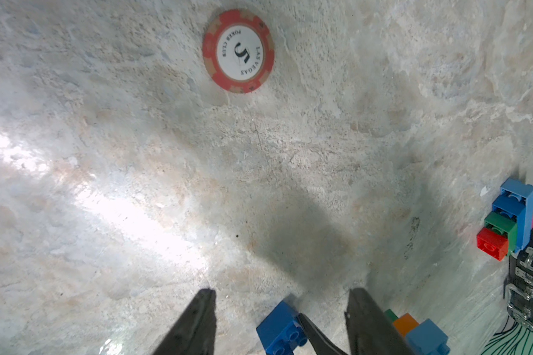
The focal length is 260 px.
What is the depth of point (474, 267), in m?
0.43
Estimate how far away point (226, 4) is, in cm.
13.1
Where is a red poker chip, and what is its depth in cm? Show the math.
Pixel: (238, 40)
Edge pixels: (202, 51), (274, 51)
Size in the image = 274 - 202 = 72 px
True size ≈ 3.9 cm
Depth = focal length · true size / size in the image = 260 · 3.9 / 72 = 14.1 cm
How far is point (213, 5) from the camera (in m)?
0.13
